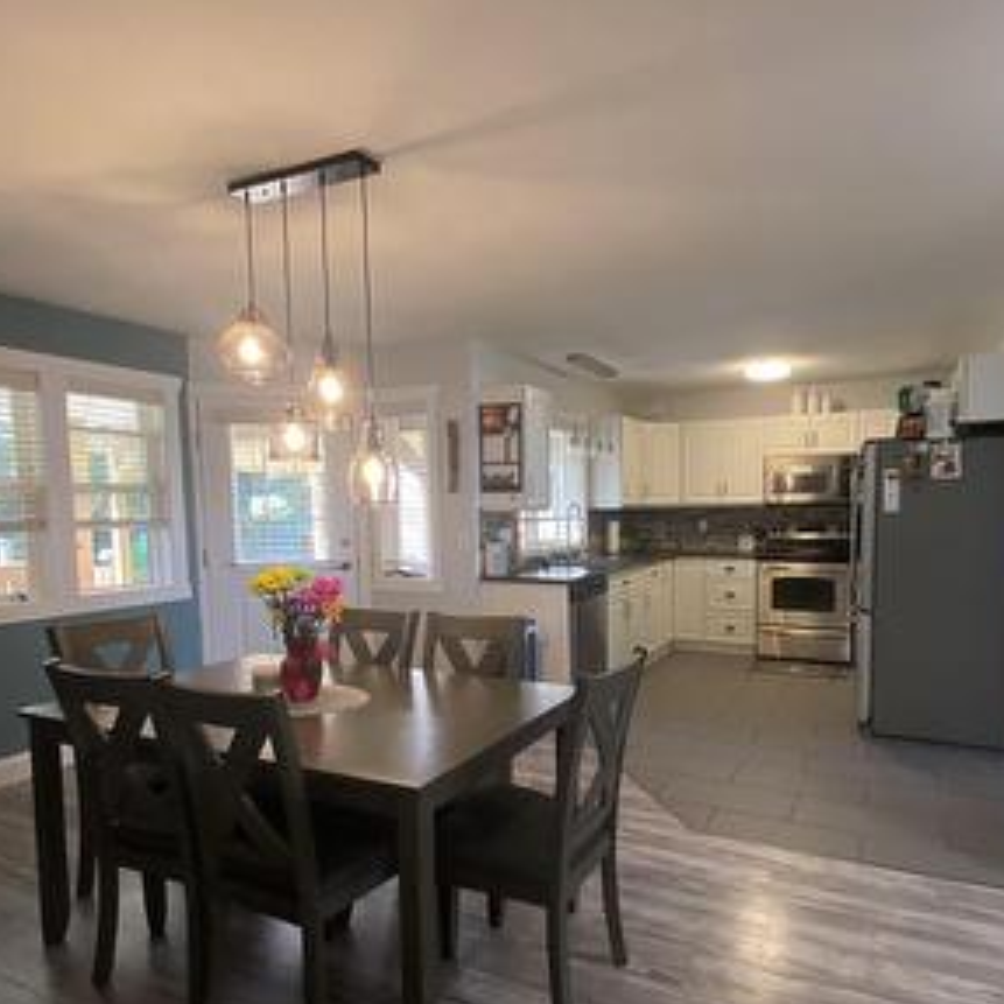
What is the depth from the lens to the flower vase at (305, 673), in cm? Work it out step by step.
Edges: (303, 634), (301, 703)
Actual span across the view ≈ 22.6 cm
Apparent span = √((303 - 301)² + (703 - 634)²) = 69 px
Focal length ≈ 740 px
Distance = focal length × actual span / apparent span = 740 × 22.6 / 69 = 242.4 cm
